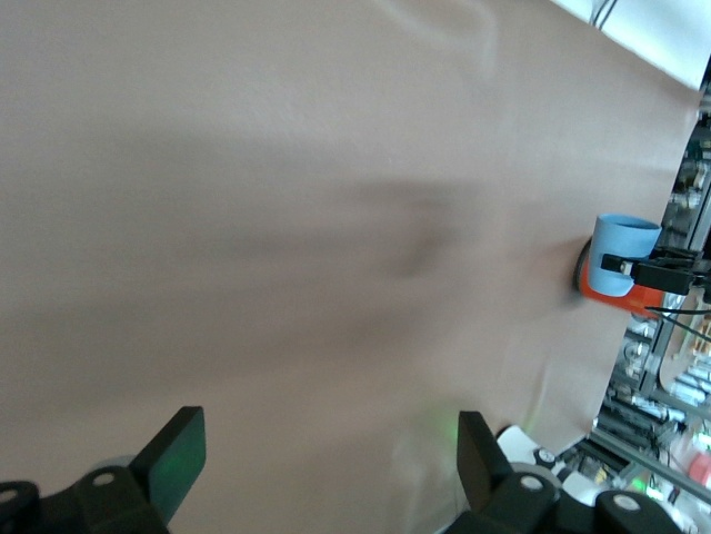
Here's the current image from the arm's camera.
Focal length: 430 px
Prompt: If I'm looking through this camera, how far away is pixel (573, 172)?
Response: 38.5 inches.

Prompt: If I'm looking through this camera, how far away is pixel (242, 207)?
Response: 20.2 inches.

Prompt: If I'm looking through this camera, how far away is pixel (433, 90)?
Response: 25.5 inches.

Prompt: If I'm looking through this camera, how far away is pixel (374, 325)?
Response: 28.1 inches.

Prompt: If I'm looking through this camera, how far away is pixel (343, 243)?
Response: 24.6 inches.

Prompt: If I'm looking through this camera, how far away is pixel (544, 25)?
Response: 30.1 inches.

